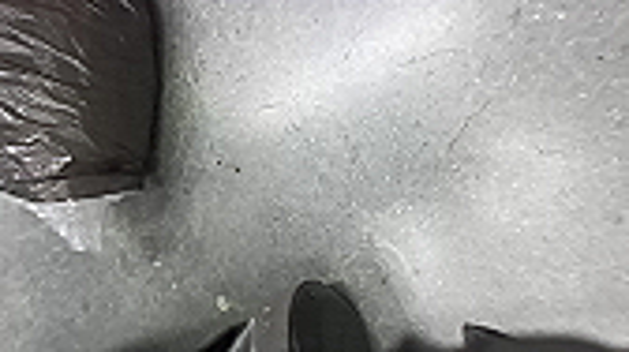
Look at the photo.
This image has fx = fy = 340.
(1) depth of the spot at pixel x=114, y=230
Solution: I'd estimate 50.9cm.
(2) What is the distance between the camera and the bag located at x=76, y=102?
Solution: Around 35.6cm.
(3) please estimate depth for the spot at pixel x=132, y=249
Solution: It's about 49.7cm away.
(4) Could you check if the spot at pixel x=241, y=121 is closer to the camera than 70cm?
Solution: yes
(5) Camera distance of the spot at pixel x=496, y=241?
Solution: 31.3cm.
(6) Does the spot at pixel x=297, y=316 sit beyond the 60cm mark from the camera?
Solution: no
